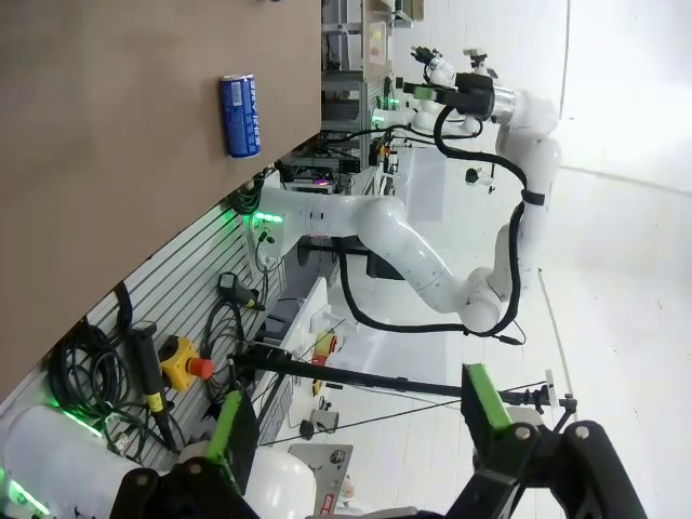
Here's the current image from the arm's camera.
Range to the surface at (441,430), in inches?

It's roughly 103.4 inches from the lens.

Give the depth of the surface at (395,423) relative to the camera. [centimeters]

It's 271.1 centimeters away.

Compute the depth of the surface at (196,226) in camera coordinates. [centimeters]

The surface at (196,226) sits about 78.6 centimeters away.

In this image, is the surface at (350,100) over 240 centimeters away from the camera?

yes

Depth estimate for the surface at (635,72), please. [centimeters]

Estimated at 322.6 centimeters.

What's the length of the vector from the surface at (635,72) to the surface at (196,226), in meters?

I'd say 4.862 meters.

